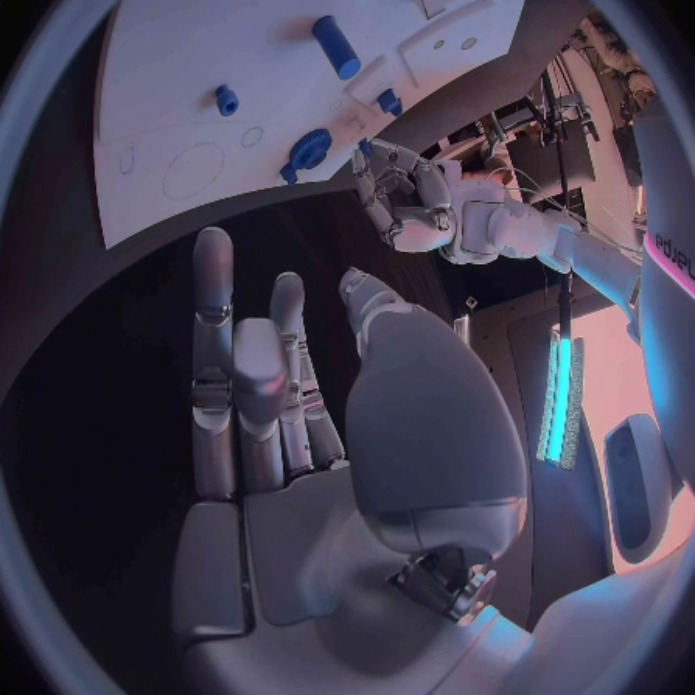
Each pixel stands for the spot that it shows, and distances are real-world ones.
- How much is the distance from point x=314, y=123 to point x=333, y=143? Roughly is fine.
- 8 cm
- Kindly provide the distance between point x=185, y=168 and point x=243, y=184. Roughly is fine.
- 10 cm
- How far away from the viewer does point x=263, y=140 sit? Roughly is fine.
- 17 cm
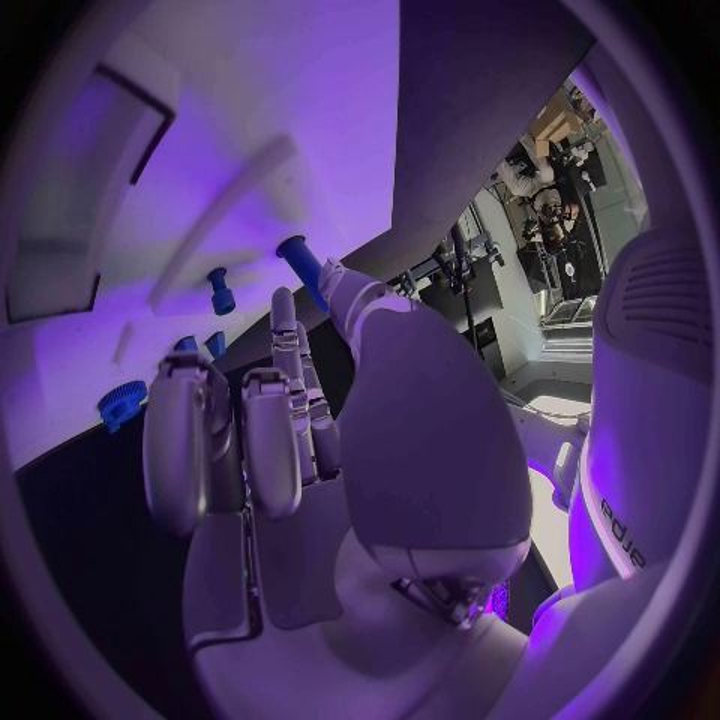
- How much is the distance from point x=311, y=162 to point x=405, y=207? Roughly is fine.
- 15 cm
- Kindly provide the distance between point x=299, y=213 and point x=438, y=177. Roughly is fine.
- 15 cm
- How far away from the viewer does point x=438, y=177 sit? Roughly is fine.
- 15 cm
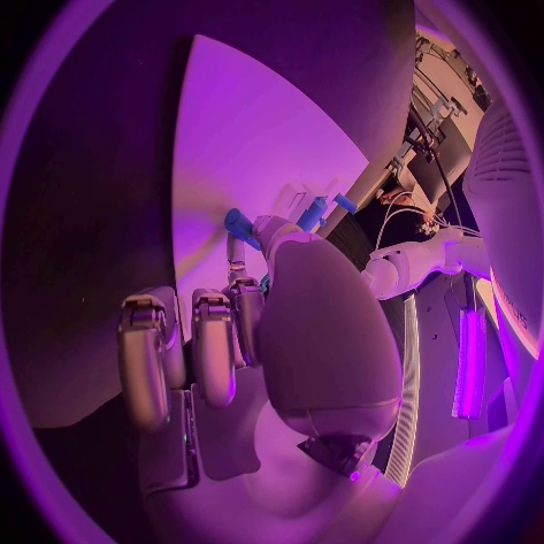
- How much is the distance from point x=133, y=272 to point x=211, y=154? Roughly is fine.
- 9 cm
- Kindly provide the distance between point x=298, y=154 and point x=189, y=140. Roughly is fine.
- 9 cm
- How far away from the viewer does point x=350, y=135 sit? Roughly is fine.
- 15 cm
